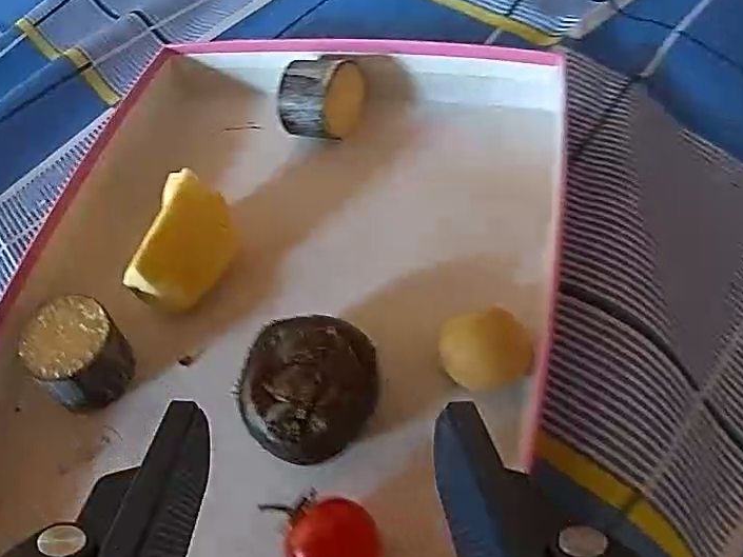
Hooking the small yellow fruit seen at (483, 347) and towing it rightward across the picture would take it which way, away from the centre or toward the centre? Away from the centre
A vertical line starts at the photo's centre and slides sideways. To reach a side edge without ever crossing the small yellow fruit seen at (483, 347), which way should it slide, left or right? Left
